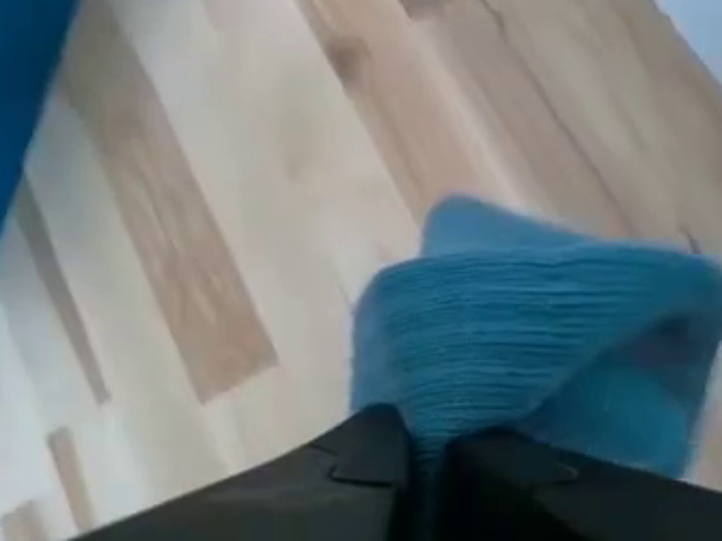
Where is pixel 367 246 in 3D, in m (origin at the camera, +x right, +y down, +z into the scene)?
(0.003, -0.011, 0.333)

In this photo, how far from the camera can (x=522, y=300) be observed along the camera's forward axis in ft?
0.293

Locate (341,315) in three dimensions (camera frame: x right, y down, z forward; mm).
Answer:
(-9, 22, 328)

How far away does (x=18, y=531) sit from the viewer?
35.1 centimetres

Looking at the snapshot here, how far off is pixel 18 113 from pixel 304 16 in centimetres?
16.7

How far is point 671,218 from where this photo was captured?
0.980 feet

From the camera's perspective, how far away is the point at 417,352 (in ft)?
0.304

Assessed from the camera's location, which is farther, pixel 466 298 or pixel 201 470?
pixel 201 470

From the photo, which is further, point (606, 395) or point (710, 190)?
point (710, 190)

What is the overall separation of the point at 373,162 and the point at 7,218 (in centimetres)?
21.6

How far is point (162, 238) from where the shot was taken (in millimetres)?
364

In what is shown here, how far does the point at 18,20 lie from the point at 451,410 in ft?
1.231

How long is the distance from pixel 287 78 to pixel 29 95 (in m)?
0.151

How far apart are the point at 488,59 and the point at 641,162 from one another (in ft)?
0.281

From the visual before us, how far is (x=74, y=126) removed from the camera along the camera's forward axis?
1.297ft

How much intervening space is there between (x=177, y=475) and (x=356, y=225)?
0.150 metres

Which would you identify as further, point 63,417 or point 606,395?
point 63,417

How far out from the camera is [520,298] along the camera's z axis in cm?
8.9

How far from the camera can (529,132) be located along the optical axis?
0.323 metres

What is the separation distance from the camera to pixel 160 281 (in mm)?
359

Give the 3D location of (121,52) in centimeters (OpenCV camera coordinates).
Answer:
(-13.4, -12.2, 39.6)
